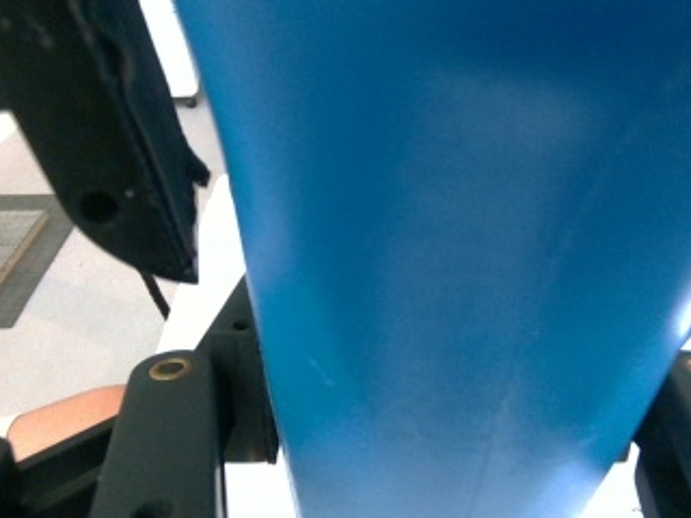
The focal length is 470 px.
Give me the direct distance from the blue wall at pixel <508, 249> to point <368, 456>. Measure in centimetres. Tell me briefly.
approx 3.8 cm
Now determine: the blue wall at pixel <508, 249> or point <171, 413>, which is farther from the camera? Tell me briefly.
Point <171, 413>, I'd say.
Compute the depth of point <167, 411> in camera coordinates. Measure in centimetres. Tell me briefly.
The depth is 6.5 cm.
